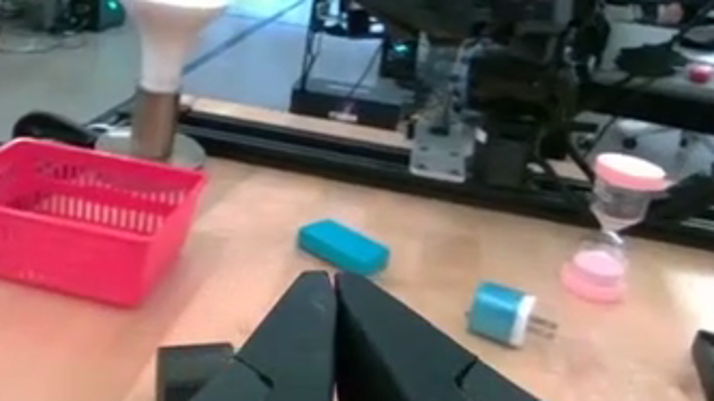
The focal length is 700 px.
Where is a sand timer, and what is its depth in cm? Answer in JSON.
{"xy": [629, 179], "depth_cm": 46.3}
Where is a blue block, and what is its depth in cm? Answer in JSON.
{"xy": [329, 239], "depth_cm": 50.7}
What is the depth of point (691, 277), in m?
0.54
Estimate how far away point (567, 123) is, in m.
0.63
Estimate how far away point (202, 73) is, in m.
3.53
